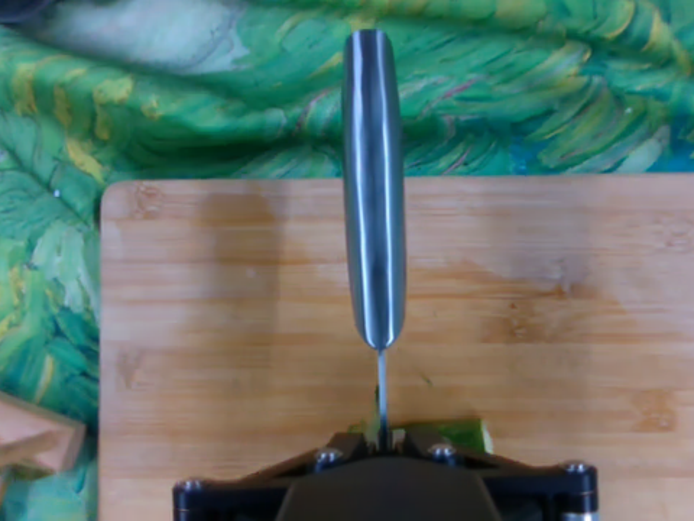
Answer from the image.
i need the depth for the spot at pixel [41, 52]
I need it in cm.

Around 30.7 centimetres.

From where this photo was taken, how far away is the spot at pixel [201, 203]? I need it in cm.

31.9 centimetres.

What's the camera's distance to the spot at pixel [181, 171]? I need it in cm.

It's about 32.9 centimetres away.

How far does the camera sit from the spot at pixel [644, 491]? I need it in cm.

That's 28.9 centimetres.

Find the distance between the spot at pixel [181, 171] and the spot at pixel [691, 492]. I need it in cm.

Roughly 28.4 centimetres.

